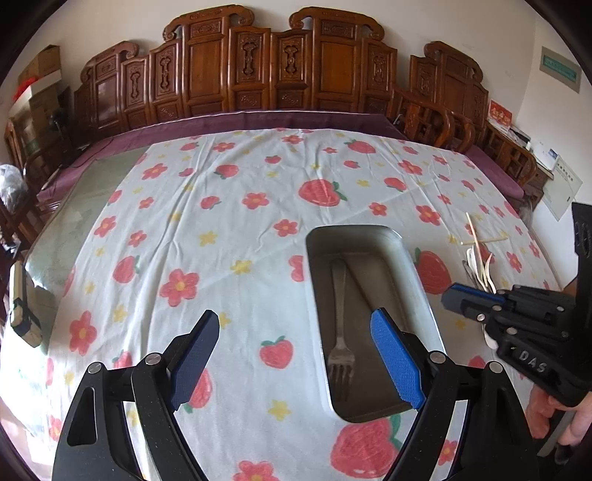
- Distance of the spot at (216,236) from the lens? I need it in centimeters. Leave out the unit.
= 31.8
- I want to know how far the spot at (334,158) is from the camera. I need it in centimeters. Leave out the unit.
= 47.6
- What's the camera's distance to the spot at (466,255)? I need it in centimeters. Leave out the unit.
= 32.0
- Depth estimate for the spot at (271,447), please. I need it in centimeters. Leave out the unit.
= 15.8
- How far apart are the spot at (350,318) and the spot at (466,255) in real space, point to point? I need it in centimeters. Leave out the unit.
= 25.9
